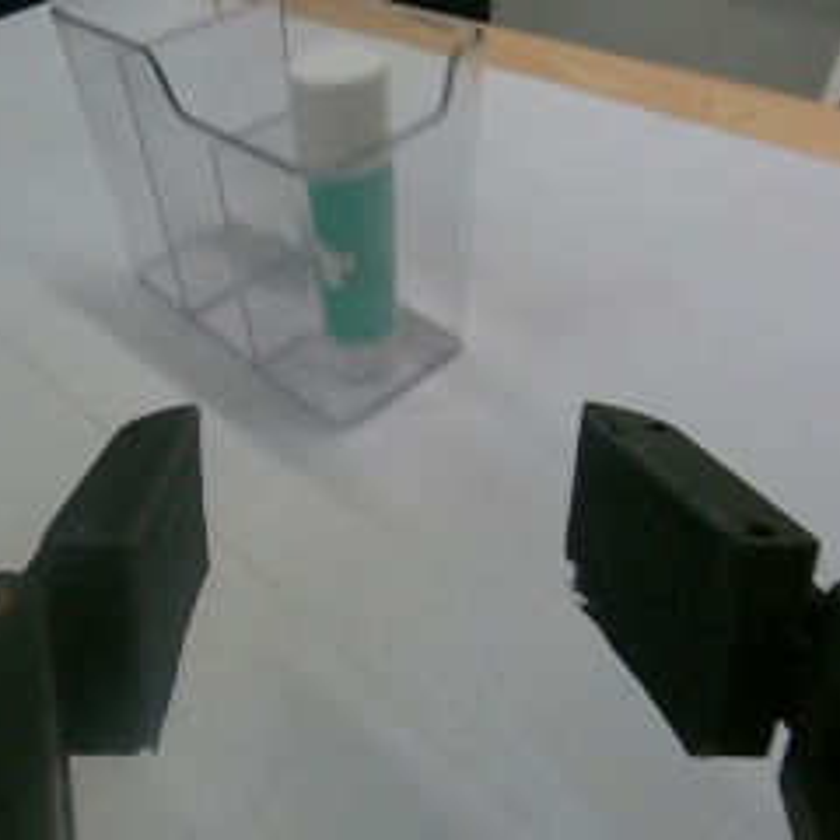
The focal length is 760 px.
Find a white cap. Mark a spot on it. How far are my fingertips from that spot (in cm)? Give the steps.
Where the fingertips would meet: pixel (380, 463), depth: about 11.2 cm
White cap: pixel (341, 71), depth: about 21.9 cm
Forward = object depth - fingertip depth = 21.9 - 11.2 = 10.7 cm
Right of the fingertips: about -0.3 cm
Down from the fingertips: about -10.7 cm
Distance = sqrt(forward^2 + right^2 + down^2) = sqrt(10.7^2 + (-0.3)^2 + (-10.7)^2) = 15.1 cm
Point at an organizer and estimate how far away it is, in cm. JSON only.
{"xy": [302, 250], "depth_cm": 20.0}
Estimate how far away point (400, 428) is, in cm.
23.4
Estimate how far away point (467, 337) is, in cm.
26.0
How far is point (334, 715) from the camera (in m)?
0.17
